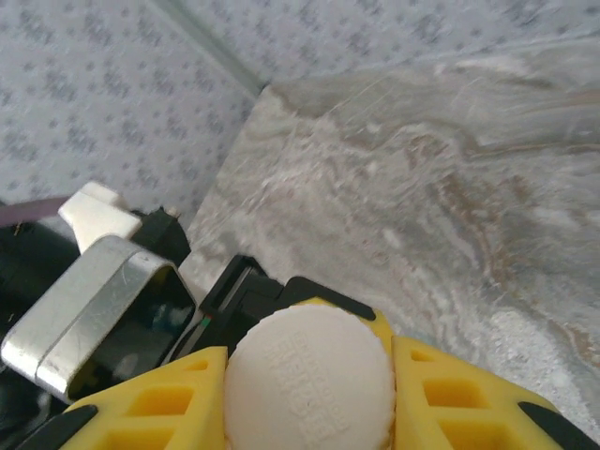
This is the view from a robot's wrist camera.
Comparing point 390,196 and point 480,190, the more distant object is point 390,196.
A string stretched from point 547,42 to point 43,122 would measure 71.3 cm.
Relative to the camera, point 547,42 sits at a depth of 40.2 cm.
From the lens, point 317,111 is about 61.9 cm away.
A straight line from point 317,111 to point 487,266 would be 39.2 cm long.
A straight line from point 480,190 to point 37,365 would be 38.9 cm long.
